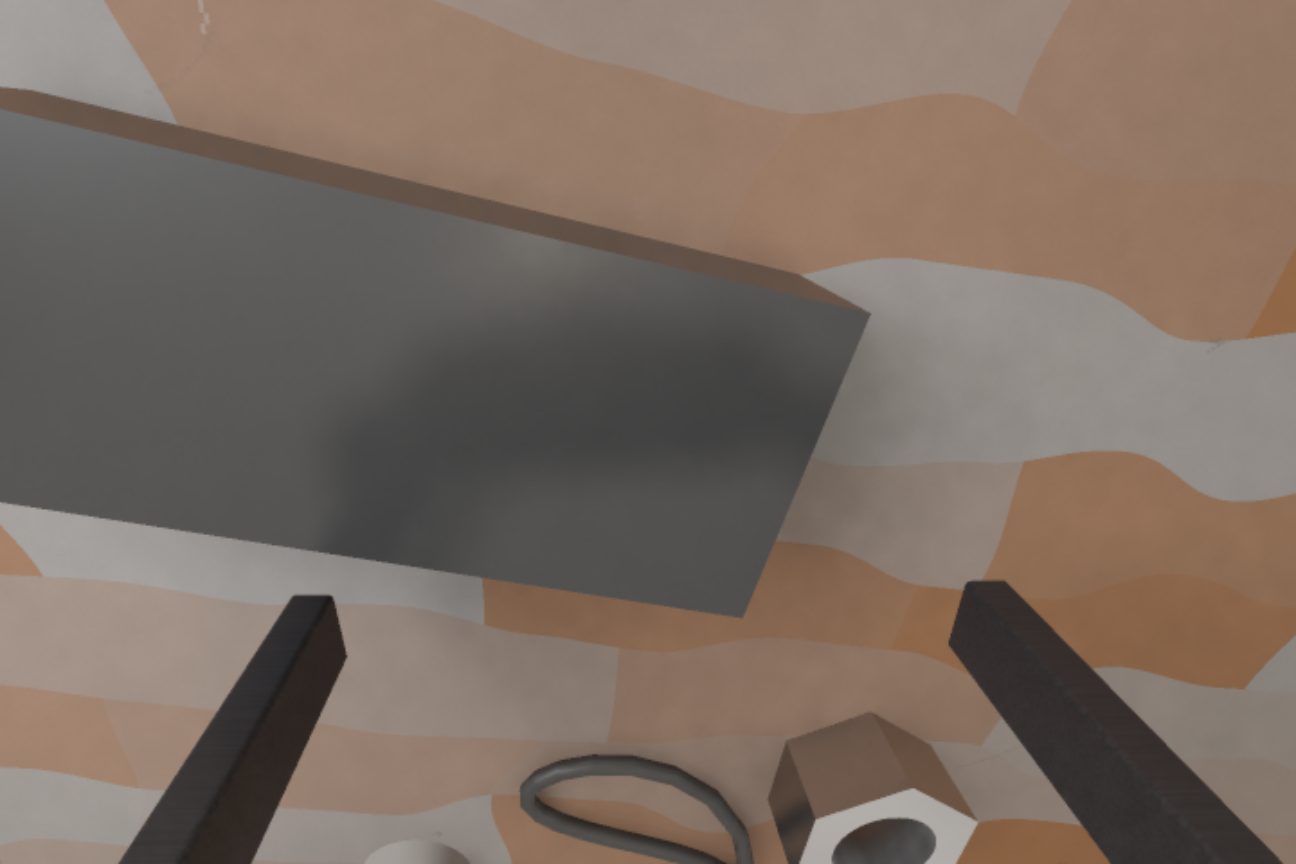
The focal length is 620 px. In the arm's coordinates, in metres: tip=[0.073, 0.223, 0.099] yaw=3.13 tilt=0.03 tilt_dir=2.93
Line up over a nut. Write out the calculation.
Nut: at (863, 789)
Spot straight below the gripper: (633, 537)
Gap right in the picture ≈ 0.051 m
Gap up in the picture ≈ -0.058 m
Picture right, in the arm's axes = (cos(yaw), sin(yaw)) = (cos(3.13), sin(3.13)) = (-1.000, 0.012)
Picture up, in the arm's axes = (-sin(yaw), cos(yaw)) = (-0.012, -1.000)
Move = gap right * picture right + gap up * picture up = 0.051 * (-1.000, 0.012) + (-0.058) * (-0.012, -1.000) = (-0.050, 0.059) m
Goal = tip + move = (0.073, 0.223) + (-0.050, 0.059) = (0.023, 0.282) m
Distance to move = sqrt((-0.050)^2 + 0.059^2) = 0.077 m
Lined up to begin with (within 0.02 m)? 0.077 >= 0.02, so no
